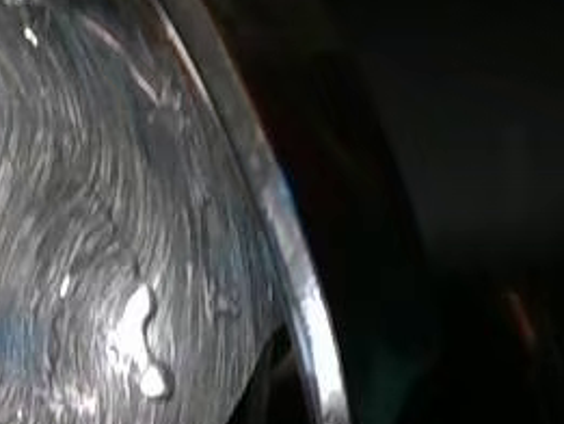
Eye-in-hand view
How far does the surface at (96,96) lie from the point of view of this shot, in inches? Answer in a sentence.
The surface at (96,96) sits 4.8 inches from the camera.

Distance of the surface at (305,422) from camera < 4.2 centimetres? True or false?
False

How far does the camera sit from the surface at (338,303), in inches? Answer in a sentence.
The surface at (338,303) sits 2.8 inches from the camera.

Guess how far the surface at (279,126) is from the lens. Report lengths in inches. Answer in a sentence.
Seen from the camera, the surface at (279,126) lies at a depth of 2.7 inches.

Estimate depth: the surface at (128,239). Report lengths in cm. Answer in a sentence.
The camera sees the surface at (128,239) at a depth of 12.5 centimetres.

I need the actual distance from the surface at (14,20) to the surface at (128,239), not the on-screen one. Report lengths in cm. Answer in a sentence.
The distance of the surface at (14,20) from the surface at (128,239) is about 3.4 centimetres.

